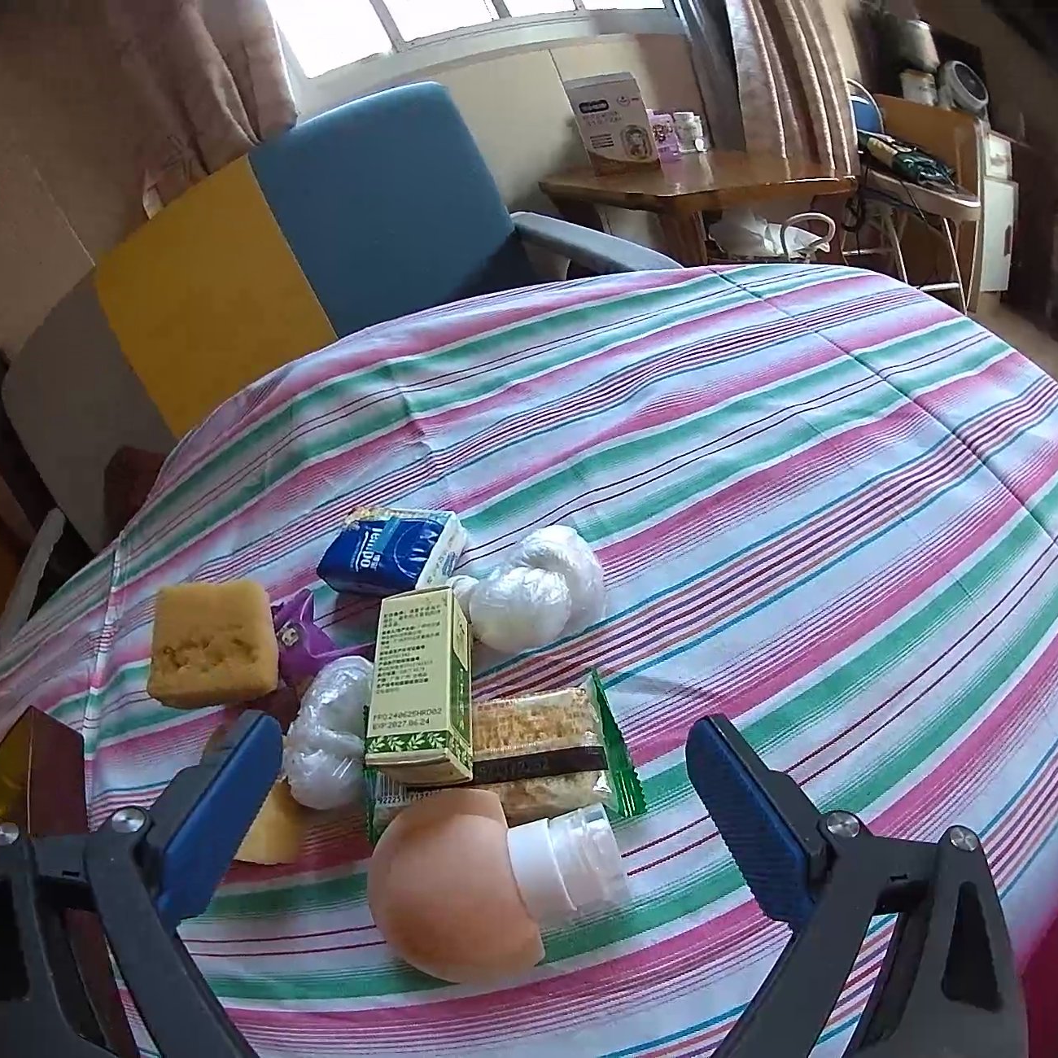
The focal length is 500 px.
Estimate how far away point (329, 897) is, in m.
0.18
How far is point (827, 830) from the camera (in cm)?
6.1
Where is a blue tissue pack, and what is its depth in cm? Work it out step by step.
Position in the image: (391, 550)
Opposite edges: (323, 555), (463, 551)
Apparent span = sqrt((463 - 323)**2 + (555 - 551)**2) = 140 px
Actual span ~ 8.2 cm
Distance = focal length * actual span / apparent span = 500 * 8.2 / 140 = 29.3 cm
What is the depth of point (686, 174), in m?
0.67
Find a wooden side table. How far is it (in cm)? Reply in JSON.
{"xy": [714, 184], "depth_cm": 58.8}
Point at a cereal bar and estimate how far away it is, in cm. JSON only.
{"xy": [544, 749], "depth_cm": 17.9}
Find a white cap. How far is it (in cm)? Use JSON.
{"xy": [559, 864], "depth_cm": 13.9}
